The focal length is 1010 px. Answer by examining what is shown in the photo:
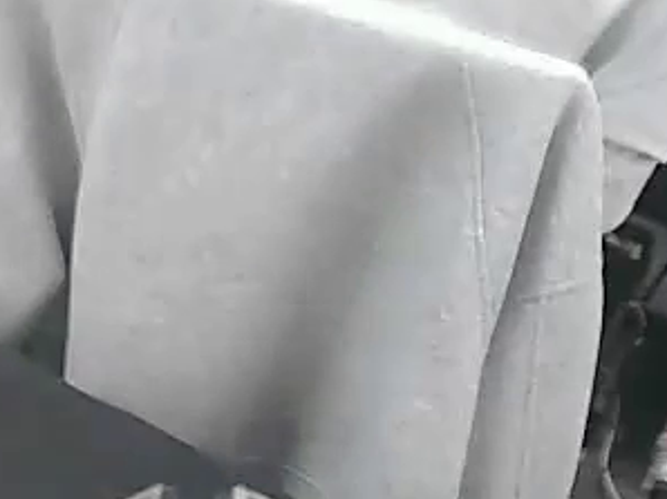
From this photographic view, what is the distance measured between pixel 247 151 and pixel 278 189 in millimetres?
26

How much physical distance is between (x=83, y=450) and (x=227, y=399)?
11.0 cm

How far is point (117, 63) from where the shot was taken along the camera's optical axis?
56.1 cm

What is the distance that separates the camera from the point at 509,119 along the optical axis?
52.3 cm

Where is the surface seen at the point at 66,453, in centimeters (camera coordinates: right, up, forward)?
(-13.6, -10.3, 50.2)

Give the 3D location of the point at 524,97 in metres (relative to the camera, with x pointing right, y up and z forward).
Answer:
(0.096, 0.076, 0.521)

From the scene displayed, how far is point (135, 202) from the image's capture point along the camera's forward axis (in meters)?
0.58

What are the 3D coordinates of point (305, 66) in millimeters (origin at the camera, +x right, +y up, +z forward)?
(-15, 94, 528)

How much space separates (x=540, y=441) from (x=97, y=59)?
13.34 inches

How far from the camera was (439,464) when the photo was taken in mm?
582

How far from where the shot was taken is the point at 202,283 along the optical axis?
1.911ft

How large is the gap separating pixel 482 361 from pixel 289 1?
222 mm

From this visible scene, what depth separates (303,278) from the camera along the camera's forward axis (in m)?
0.56

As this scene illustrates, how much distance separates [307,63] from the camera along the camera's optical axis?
52.8 centimetres

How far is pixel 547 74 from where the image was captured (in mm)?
520

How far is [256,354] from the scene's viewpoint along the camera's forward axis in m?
0.59

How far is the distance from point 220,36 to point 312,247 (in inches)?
4.76

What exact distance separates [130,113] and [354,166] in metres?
0.13
